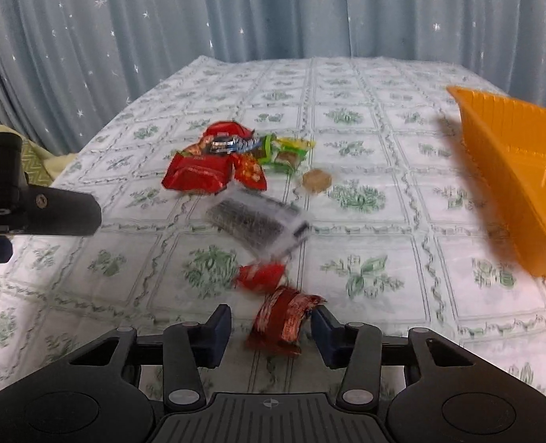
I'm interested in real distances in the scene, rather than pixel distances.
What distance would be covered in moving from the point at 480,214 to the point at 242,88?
0.459m

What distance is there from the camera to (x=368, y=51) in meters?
0.706

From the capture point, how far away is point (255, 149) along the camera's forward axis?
0.982 ft

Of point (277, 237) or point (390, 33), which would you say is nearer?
point (277, 237)

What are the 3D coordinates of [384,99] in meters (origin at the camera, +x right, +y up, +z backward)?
(0.171, 0.190, -0.411)

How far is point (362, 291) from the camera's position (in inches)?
6.96

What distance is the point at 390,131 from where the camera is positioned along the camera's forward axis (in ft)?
1.090

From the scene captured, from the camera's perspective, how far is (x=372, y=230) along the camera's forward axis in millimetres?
215

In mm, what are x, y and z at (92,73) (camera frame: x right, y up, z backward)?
(-641, 545, -830)

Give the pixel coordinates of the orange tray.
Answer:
(525, 181)

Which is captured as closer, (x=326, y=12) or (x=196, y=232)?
(x=196, y=232)

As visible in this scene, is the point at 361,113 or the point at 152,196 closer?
the point at 152,196

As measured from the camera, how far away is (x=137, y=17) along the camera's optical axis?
0.682m

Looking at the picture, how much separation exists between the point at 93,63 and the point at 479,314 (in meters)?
1.171

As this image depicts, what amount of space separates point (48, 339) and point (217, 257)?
154mm

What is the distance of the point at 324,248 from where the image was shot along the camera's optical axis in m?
0.207

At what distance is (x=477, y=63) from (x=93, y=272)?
1.067 metres

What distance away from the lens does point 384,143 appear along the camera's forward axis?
12.27 inches
